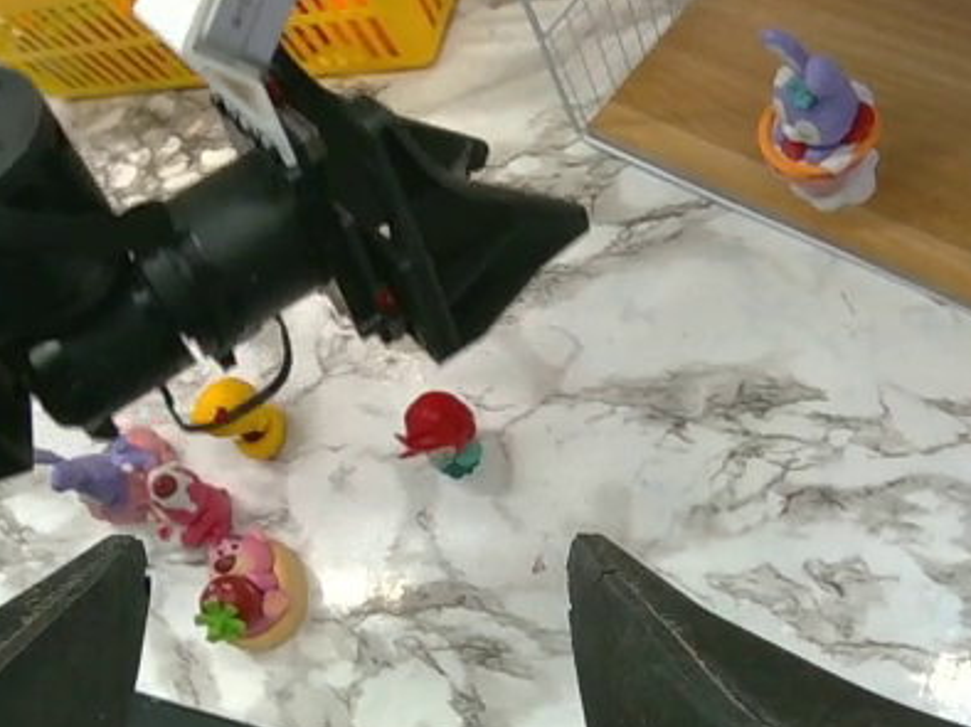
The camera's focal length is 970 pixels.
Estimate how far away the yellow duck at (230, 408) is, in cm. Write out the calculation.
Actual span: about 5.5 cm
Endpoints: (202, 391), (284, 442)
Span in the image = sqrt((284 - 202)^2 + (442 - 391)^2) = 97 px
Distance from the camera = focal length * actual span / span in the image = 970 * 5.5 / 97 = 55.0 cm
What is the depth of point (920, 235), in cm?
43.8
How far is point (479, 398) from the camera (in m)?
0.525
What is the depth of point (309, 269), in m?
0.343
